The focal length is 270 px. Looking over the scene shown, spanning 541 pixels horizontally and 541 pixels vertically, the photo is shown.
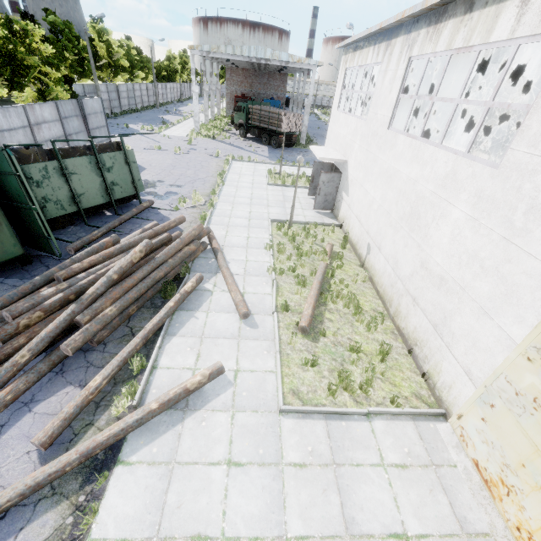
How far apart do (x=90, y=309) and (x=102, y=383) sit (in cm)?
198

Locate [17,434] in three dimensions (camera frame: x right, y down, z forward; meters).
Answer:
(-4.76, 3.07, 5.08)

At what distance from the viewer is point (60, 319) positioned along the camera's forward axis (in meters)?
6.41

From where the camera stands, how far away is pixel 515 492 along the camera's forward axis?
4.48 m

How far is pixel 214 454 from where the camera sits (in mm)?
5125

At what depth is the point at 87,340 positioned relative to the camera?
636cm

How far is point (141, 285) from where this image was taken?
25.9 ft

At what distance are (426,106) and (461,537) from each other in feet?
68.9

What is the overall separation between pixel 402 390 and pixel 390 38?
12152 millimetres

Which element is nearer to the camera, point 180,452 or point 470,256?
point 180,452

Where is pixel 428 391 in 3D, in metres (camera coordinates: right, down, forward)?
(3.90, 3.00, 6.69)

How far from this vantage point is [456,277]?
20.0 feet

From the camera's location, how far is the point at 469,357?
5.60 meters

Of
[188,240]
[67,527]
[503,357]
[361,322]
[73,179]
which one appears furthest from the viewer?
[73,179]

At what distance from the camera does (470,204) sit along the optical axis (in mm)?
5836

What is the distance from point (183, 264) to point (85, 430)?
5538 mm

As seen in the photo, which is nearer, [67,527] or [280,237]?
[67,527]

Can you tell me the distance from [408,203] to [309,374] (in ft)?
19.0

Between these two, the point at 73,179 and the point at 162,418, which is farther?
the point at 73,179

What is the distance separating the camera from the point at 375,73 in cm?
1639

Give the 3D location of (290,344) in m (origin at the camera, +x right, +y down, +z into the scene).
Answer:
(0.55, 2.03, 7.44)

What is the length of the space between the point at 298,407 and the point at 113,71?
5290 cm

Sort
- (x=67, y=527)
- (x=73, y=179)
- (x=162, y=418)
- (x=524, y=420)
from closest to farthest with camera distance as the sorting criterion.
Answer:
(x=67, y=527)
(x=524, y=420)
(x=162, y=418)
(x=73, y=179)
